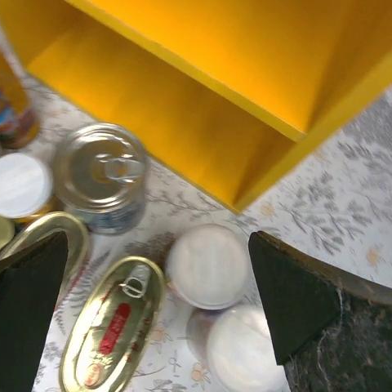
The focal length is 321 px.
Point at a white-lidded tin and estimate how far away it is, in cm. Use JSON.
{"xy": [206, 265], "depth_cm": 24.9}
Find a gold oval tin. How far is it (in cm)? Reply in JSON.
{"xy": [110, 331], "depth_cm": 30.7}
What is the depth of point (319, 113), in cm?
20.0
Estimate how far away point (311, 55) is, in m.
0.227
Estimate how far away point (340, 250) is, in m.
0.382
